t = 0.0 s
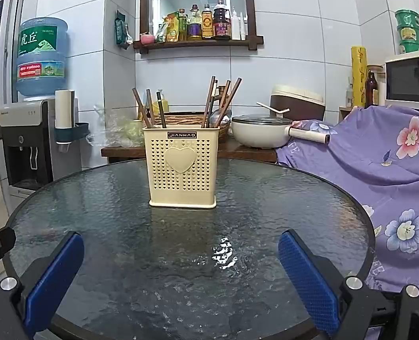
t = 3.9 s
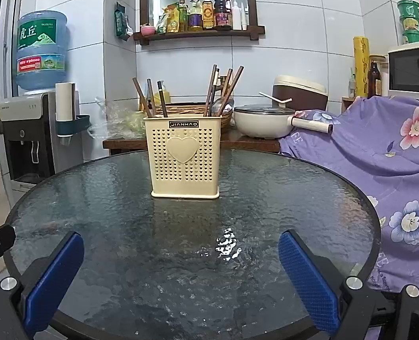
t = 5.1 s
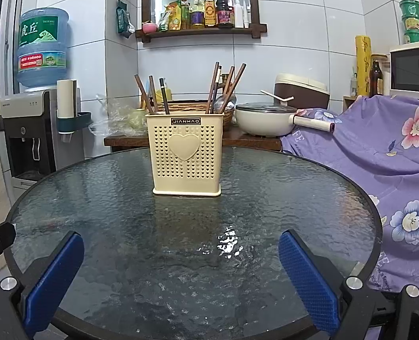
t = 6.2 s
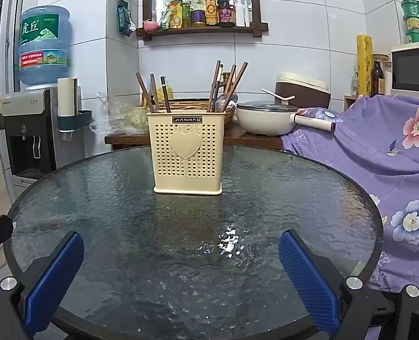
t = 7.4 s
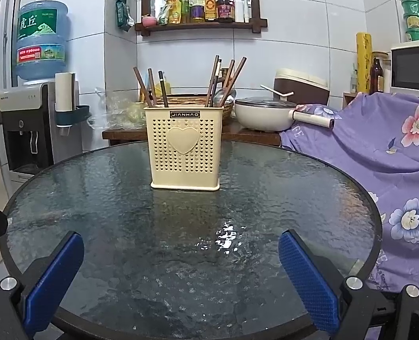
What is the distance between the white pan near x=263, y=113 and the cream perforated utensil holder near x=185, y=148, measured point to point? 61.4 cm
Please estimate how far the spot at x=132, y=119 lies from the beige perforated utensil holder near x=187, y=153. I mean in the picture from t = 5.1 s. 75.1 cm
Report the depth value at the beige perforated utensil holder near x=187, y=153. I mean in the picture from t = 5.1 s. 44.4 cm
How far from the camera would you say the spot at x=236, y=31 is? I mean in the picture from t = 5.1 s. 121.5 cm
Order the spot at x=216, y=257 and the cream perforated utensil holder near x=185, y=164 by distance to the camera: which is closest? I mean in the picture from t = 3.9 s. the spot at x=216, y=257
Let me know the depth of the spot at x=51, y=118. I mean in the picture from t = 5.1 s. 85.7 cm
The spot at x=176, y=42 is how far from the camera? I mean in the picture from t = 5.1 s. 131.6 cm
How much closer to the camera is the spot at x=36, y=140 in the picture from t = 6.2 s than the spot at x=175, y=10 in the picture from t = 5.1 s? 29.5 cm
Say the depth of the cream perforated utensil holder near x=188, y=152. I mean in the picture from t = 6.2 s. 44.3 cm
